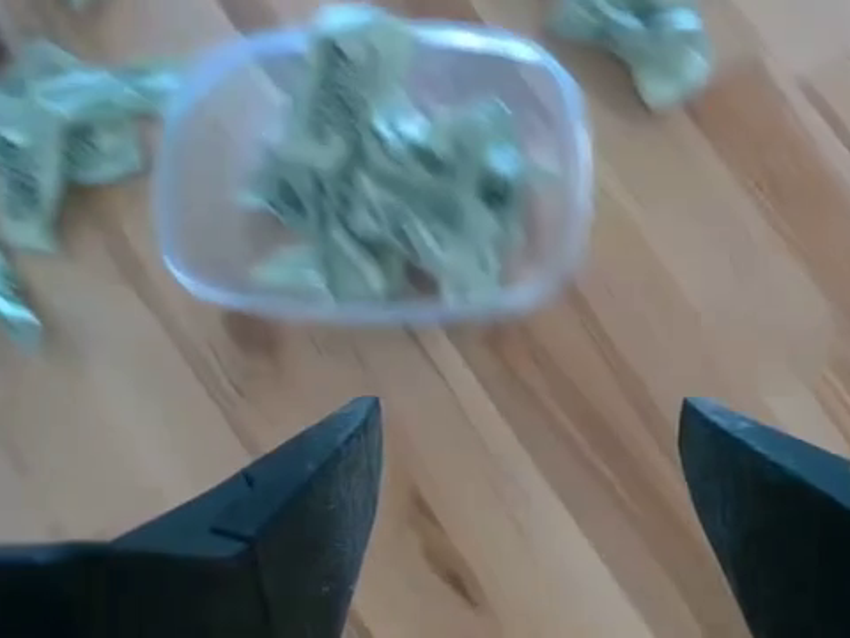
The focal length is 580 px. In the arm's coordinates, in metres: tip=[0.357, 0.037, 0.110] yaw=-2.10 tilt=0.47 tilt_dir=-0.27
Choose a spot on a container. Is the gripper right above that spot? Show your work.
Container: at (480, 62)
Where the gripper would land: (549, 393)
Error right in the image ≈ -0.028 m
Error up in the image ≈ 0.135 m
Image right, in the arm's axes = (cos(yaw), sin(yaw)) = (cos(-2.10), sin(-2.10)) = (-0.505, -0.863)
Image up, in the arm's axes = (-sin(yaw), cos(yaw)) = (0.863, -0.505)
Move = error right * image right + error up * image up = -0.028 * (-0.505, -0.863) + 0.135 * (0.863, -0.505) = (0.131, -0.044) m
Target = tip + move = (0.357, 0.037) + (0.131, -0.044) = (0.488, -0.007) m
Length of the move = sqrt(0.131^2 + (-0.044)^2) = 0.138 m
Lined up (within 0.02 m)? 0.138 >= 0.02, so no
